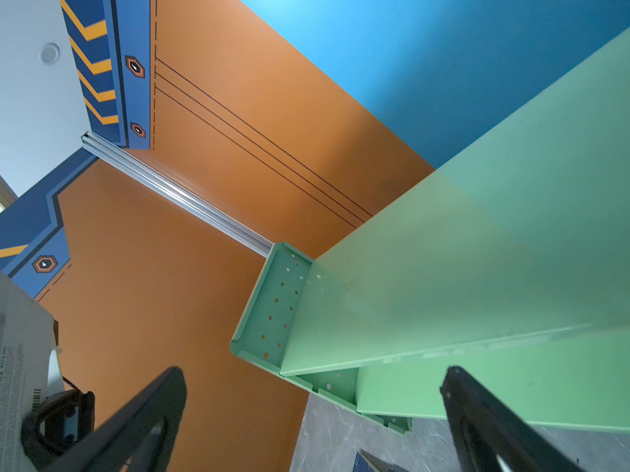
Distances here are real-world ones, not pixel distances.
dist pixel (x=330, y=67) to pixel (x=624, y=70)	36.9 cm.
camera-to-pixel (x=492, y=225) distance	20.6 cm.
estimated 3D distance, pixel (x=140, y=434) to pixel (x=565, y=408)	32.7 cm.
